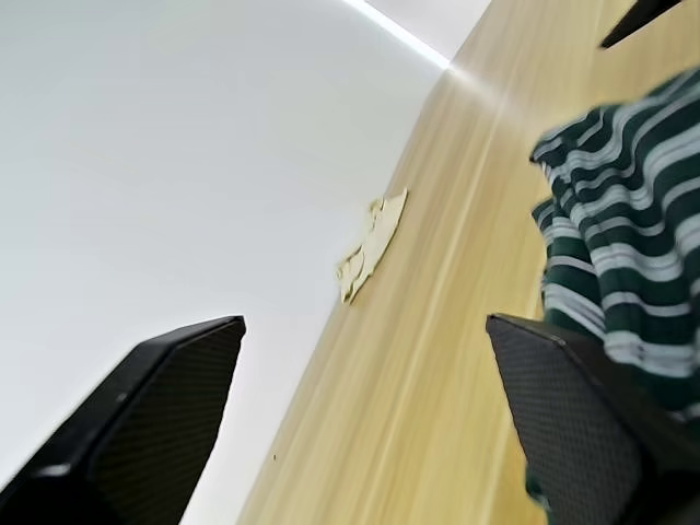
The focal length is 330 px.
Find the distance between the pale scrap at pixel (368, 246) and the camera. Close to 63.4 cm.
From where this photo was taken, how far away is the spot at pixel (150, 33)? Maybe 61.6 cm.
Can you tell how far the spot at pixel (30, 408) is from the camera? About 45.6 cm from the camera.
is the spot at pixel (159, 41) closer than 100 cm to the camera Yes
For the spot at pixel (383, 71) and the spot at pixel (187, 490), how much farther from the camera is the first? Roughly 72.3 cm farther from the camera.
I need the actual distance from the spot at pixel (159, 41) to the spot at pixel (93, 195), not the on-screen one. Straight line: 33.3 cm.
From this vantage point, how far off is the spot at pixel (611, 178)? About 17.4 cm.
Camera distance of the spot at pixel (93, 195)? Depth: 52.6 cm.
